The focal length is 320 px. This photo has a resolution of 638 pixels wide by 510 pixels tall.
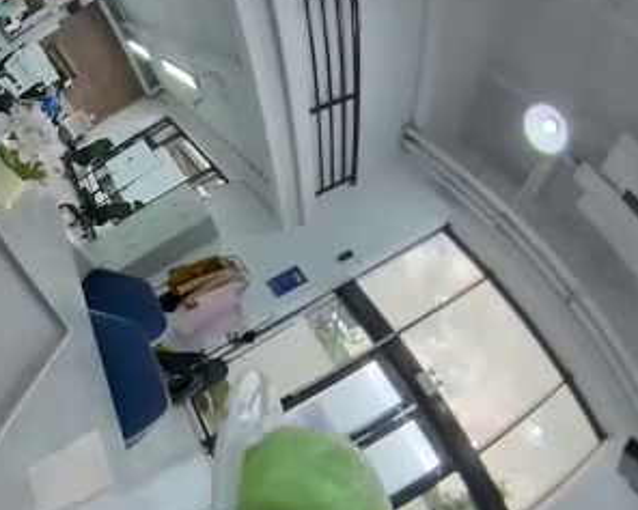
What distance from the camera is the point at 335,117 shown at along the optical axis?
4.434 m

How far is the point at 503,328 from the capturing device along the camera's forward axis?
14.704ft

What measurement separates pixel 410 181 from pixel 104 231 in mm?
4946

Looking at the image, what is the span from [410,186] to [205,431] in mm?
4852

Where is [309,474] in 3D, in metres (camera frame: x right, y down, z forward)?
(0.001, 0.077, 0.100)

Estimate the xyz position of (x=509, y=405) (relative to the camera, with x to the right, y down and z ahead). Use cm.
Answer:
(257.5, 172.5, 388.7)

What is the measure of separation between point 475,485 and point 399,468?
977 mm

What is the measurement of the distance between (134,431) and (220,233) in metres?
4.632

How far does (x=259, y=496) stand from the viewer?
0.091m

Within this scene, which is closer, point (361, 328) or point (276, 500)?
point (276, 500)

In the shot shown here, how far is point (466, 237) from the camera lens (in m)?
5.276

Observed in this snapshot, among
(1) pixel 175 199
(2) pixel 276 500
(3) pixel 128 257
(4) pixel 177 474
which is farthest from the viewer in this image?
(1) pixel 175 199

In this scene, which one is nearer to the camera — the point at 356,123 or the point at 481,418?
the point at 481,418

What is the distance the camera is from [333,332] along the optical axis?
4436 millimetres

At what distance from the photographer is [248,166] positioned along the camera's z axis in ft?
17.549

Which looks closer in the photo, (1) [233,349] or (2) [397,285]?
(1) [233,349]

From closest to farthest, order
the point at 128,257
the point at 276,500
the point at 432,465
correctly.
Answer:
the point at 276,500, the point at 432,465, the point at 128,257

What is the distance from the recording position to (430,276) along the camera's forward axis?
4.901 metres

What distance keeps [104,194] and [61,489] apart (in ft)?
19.704

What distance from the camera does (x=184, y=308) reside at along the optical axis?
3687 millimetres

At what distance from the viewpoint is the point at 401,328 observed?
4.430m

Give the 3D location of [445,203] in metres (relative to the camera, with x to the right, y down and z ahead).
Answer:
(1.982, -0.852, 5.479)

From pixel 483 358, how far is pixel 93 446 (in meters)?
4.735
